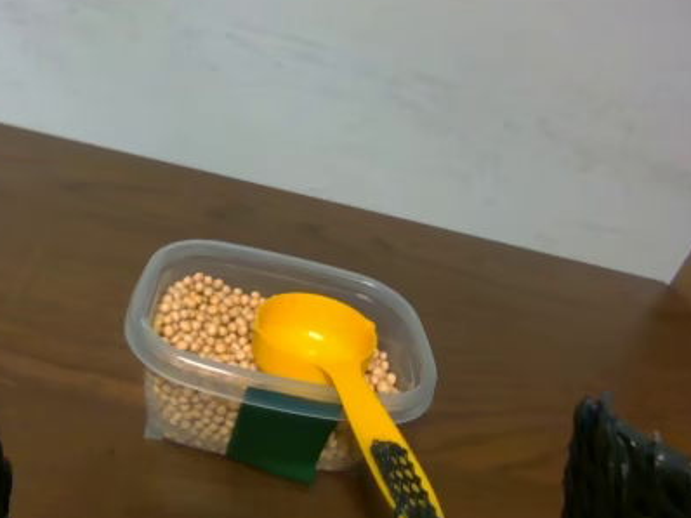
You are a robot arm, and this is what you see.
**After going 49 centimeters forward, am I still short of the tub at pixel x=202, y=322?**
no

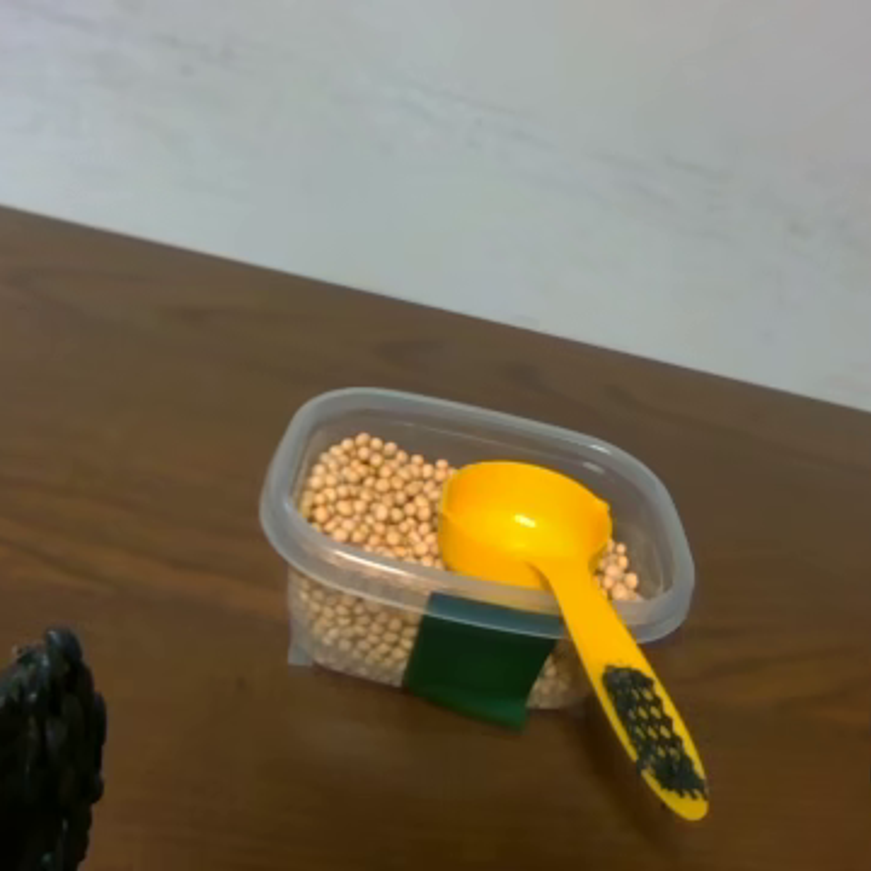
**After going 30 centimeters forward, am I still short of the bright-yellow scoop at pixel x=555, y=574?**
no

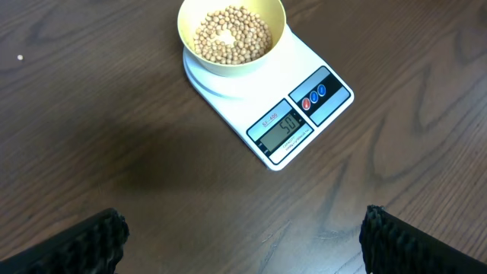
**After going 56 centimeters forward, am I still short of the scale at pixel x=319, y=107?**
no

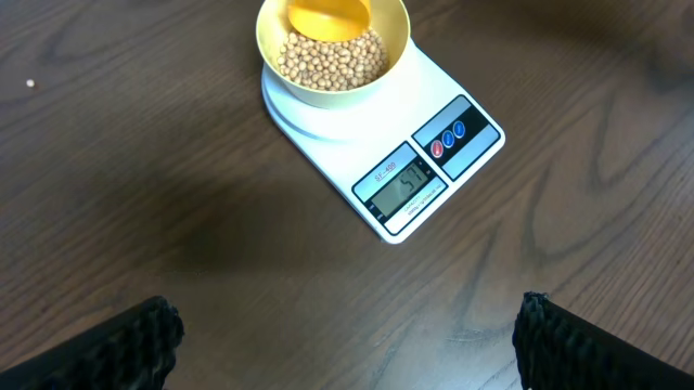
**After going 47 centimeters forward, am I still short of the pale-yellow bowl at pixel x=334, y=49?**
no

